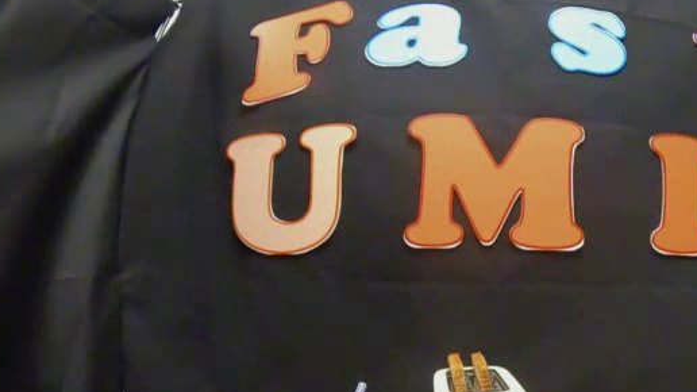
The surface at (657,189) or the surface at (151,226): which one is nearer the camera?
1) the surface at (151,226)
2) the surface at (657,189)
2)

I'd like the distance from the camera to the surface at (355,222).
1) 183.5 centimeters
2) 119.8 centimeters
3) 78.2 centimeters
3)

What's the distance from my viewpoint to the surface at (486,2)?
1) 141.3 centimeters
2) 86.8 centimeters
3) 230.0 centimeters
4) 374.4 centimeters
2)

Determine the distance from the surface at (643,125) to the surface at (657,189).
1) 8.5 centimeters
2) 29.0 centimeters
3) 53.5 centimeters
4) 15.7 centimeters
4)

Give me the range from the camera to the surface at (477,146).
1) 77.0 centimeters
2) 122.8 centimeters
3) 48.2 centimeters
1)

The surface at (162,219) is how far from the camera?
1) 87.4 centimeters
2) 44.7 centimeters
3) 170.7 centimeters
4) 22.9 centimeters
1)

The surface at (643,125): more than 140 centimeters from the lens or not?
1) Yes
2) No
2)

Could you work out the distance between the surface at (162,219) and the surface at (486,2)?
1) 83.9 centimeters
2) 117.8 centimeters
1)

